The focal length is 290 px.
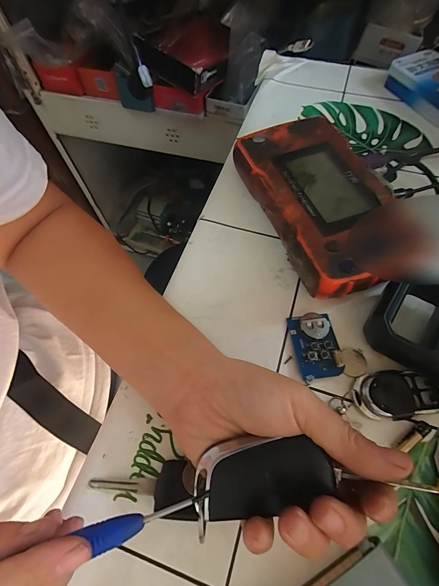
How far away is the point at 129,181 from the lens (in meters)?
1.07

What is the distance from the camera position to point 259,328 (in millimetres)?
228

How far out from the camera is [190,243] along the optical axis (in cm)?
26.4

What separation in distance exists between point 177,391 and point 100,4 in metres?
0.64

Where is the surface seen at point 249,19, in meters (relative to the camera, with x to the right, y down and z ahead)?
(0.054, -0.499, 0.531)

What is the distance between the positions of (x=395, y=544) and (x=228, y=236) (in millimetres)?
238

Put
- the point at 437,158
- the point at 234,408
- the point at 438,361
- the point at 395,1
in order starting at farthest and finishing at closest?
the point at 395,1, the point at 437,158, the point at 438,361, the point at 234,408

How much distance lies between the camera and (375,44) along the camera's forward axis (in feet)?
1.67

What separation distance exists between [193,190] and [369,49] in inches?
24.47

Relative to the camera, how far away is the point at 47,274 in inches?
8.83

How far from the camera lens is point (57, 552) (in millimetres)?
119

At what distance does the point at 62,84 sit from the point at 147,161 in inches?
15.75

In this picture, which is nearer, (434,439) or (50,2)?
(434,439)

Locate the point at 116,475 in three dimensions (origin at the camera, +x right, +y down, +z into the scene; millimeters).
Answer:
(-65, 114, 182)

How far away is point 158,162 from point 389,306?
958mm

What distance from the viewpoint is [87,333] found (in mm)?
206

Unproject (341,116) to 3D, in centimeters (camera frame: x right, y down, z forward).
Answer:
(14.2, -20.5, 33.9)

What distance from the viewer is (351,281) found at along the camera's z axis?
0.20 m

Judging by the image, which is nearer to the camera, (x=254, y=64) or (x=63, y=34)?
(x=254, y=64)

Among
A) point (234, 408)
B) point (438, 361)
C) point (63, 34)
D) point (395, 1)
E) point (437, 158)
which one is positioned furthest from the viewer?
point (63, 34)

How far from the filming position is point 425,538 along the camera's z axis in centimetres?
16.7

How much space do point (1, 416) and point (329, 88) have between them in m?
0.51
